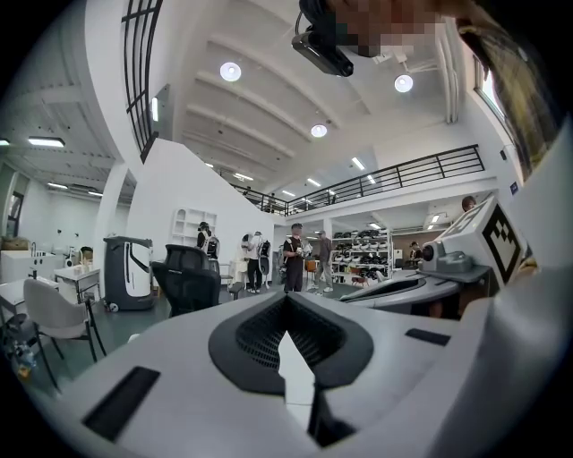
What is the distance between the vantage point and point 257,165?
23.175ft

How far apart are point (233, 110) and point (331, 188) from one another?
5180mm

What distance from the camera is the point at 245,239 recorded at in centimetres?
369.8

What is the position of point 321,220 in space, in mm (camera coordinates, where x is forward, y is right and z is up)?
(5061, 1419, 284)

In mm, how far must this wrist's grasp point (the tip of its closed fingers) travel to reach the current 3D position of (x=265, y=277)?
3763

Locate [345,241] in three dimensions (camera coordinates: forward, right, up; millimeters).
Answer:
(4463, 2103, -463)

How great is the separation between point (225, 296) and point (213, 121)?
6187 mm

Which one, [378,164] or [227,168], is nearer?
[378,164]

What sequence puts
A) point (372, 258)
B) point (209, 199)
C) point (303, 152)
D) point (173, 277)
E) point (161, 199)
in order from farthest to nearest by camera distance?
point (303, 152)
point (372, 258)
point (209, 199)
point (161, 199)
point (173, 277)

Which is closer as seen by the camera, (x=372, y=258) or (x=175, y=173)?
(x=175, y=173)

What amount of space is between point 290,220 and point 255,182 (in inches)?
151.29

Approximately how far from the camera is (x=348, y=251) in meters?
4.206

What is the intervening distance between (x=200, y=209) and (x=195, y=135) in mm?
4612

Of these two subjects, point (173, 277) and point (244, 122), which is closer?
point (173, 277)

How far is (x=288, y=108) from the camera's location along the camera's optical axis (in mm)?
4079

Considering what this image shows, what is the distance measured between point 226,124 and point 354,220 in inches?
253.44

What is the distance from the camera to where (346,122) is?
4.383 m

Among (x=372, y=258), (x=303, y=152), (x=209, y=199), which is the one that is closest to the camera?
(x=209, y=199)

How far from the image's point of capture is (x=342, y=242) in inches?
180.79

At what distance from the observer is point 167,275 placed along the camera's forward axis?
2.137ft

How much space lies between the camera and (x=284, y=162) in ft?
22.685

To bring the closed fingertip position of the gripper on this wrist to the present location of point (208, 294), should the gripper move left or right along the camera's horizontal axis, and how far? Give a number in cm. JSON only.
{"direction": "left", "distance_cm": 50.7}

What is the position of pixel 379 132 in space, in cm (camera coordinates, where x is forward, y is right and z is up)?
(367.5, 340.1, 344.1)

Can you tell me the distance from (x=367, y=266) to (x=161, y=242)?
5.325 meters

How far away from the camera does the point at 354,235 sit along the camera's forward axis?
13.382 feet

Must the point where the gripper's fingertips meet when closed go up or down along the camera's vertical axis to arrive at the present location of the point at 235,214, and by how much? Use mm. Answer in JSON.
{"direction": "up", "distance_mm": 422}

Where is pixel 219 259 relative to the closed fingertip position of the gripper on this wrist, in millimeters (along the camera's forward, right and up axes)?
(2937, -1588, -727)
